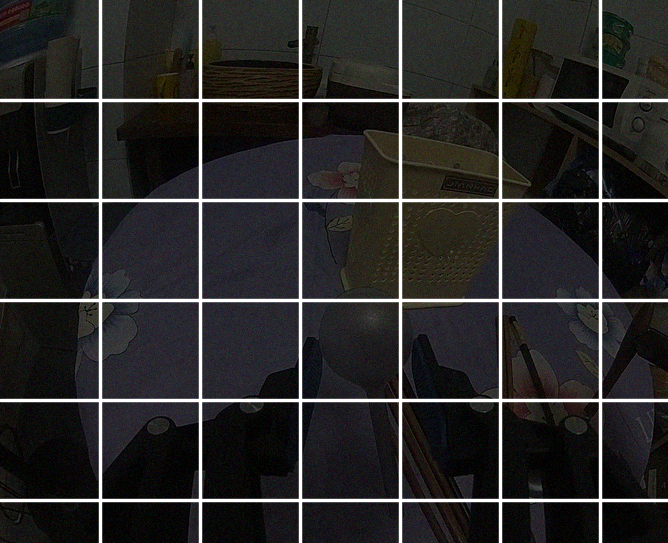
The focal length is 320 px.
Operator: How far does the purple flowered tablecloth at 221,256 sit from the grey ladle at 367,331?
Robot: 0.259 metres
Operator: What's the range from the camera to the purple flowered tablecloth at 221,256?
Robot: 0.332 metres
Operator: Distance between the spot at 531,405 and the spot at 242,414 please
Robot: 0.276 metres
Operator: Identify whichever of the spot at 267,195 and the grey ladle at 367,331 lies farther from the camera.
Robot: the spot at 267,195
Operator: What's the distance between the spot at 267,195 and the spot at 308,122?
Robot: 0.457 metres
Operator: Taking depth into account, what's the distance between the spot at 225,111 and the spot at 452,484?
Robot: 0.957 metres
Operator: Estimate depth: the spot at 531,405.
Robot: 0.238 metres
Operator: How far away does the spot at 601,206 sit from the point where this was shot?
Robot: 0.611 metres
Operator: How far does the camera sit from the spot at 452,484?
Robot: 0.181 metres
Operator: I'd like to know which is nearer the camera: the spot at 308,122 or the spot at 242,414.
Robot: the spot at 242,414
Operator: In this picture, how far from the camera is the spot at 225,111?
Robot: 0.805 metres
